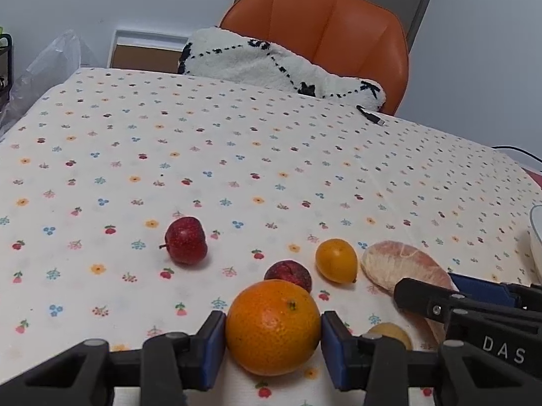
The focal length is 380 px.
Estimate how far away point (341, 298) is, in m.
0.22
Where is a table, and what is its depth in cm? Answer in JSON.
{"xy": [104, 137], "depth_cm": 27.9}
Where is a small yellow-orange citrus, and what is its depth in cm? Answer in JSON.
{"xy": [336, 260], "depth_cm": 21.5}
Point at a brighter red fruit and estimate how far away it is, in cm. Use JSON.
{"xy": [187, 240], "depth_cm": 19.3}
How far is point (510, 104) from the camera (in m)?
1.08
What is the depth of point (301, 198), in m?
0.28
